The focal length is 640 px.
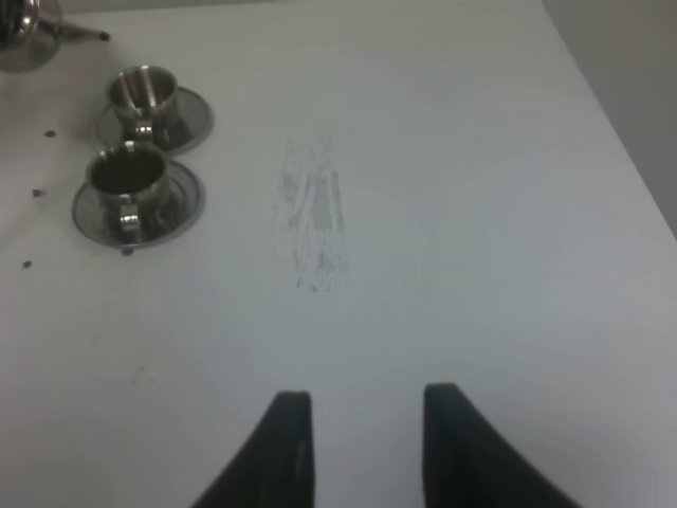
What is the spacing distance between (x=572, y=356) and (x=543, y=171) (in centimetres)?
17.4

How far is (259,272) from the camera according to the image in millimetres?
454

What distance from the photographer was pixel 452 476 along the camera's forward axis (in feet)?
0.31

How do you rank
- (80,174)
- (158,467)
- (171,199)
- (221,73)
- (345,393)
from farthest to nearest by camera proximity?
(221,73) → (80,174) → (171,199) → (345,393) → (158,467)

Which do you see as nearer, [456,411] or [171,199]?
[456,411]

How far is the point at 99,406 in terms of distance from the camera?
0.39 m

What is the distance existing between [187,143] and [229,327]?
18.7 centimetres

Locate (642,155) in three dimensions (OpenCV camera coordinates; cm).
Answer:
(25.5, -8.6, 53.7)

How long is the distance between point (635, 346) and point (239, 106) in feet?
1.24

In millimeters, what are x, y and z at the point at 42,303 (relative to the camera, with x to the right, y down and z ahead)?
(-199, 30, 435)

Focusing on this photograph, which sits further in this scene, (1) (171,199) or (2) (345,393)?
(1) (171,199)

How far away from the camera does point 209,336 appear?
41.9cm

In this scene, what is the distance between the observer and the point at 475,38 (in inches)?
25.49

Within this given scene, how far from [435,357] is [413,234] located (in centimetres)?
10.6

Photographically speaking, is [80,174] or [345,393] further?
[80,174]

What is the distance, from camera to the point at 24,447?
0.37 m

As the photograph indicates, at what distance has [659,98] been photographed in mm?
531

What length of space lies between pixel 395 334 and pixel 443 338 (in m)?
0.03

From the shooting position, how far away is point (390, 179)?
1.698 ft

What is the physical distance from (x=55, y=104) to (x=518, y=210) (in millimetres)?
412

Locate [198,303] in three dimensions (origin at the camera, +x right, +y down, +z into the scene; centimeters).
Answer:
(-9.5, 3.0, 43.7)

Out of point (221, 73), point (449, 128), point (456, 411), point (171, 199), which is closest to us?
point (456, 411)

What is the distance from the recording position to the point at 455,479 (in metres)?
0.09
